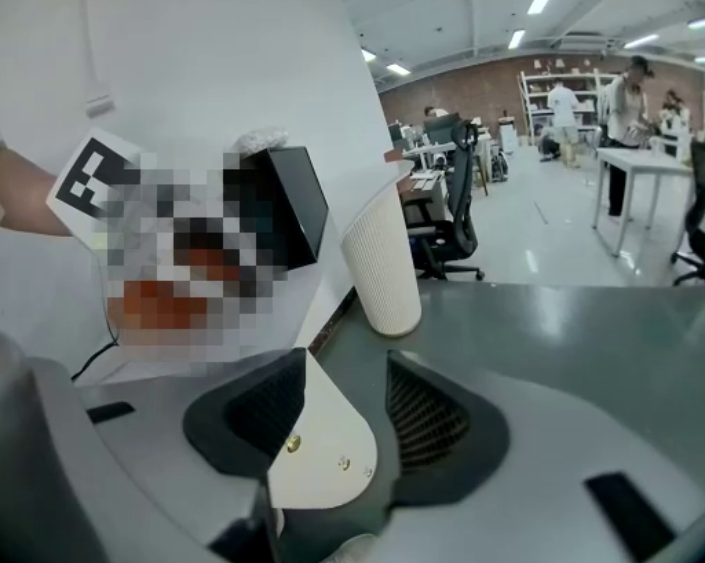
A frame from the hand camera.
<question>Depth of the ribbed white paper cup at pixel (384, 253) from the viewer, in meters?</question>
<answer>0.766 meters</answer>
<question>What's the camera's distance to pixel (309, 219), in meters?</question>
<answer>0.279 meters</answer>
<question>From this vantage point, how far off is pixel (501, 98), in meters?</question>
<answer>2.938 meters</answer>
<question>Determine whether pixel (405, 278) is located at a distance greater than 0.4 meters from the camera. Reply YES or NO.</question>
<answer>YES</answer>
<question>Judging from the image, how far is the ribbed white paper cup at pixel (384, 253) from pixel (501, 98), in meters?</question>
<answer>5.442 meters</answer>
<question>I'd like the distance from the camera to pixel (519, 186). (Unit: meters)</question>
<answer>2.396 meters</answer>
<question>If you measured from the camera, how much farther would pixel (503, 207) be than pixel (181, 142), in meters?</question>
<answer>1.670 meters</answer>
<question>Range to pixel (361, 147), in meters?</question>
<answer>1.277 meters</answer>
